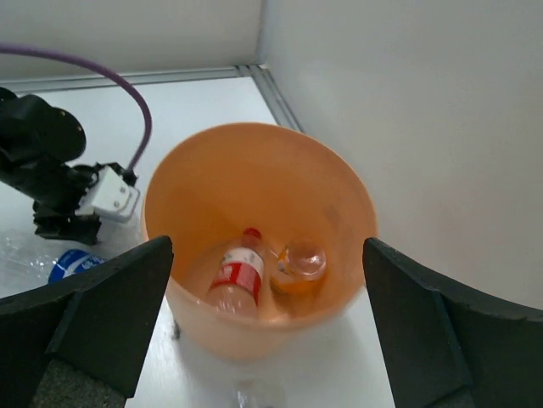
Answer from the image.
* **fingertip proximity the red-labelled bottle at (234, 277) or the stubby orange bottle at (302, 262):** the red-labelled bottle
